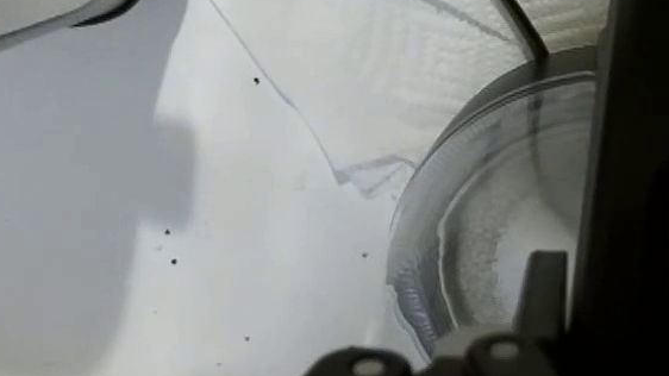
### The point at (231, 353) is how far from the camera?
420 mm

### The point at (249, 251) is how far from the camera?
390 mm

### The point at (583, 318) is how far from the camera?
142 mm

